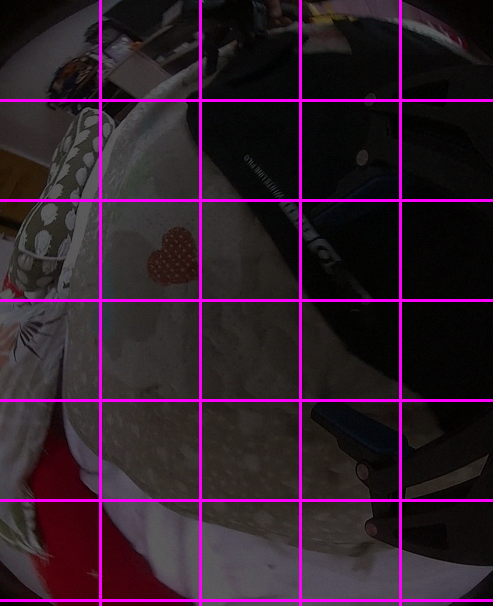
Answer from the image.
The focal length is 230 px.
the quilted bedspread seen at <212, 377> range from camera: 13.0 cm
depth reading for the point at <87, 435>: 19.8 cm
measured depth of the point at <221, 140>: 14.9 cm
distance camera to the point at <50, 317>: 23.1 cm
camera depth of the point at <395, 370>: 9.2 cm
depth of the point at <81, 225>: 28.3 cm
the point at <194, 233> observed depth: 15.2 cm
